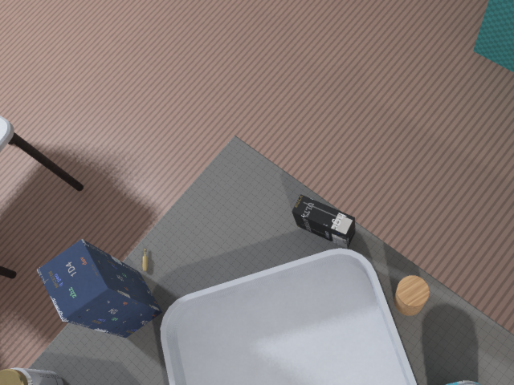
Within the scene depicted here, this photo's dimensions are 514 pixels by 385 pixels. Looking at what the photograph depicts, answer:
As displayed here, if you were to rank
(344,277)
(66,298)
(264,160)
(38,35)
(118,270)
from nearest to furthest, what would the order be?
(66,298) → (118,270) → (344,277) → (264,160) → (38,35)

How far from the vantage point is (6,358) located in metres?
1.814

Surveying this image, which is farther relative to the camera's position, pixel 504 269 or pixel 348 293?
pixel 504 269

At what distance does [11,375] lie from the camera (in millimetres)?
735

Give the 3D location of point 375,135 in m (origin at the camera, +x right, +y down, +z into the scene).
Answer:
(0.402, -0.195, 1.857)

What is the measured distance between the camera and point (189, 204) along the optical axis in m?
0.898

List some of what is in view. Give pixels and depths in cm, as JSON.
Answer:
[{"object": "box", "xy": [98, 290], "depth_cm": 66.4}]

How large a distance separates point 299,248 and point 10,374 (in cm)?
44.1

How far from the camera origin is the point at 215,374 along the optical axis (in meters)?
0.792

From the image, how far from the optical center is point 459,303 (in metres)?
0.769

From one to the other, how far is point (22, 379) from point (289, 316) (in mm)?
375

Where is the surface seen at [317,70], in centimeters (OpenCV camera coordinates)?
(22.0, -44.2, 198.7)

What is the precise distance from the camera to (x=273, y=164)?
2.941 ft

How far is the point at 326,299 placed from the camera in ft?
2.628

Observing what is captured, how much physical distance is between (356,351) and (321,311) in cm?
7.3

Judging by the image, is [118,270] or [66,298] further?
[118,270]

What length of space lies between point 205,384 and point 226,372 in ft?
0.117

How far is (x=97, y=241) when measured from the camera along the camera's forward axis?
190.5 cm
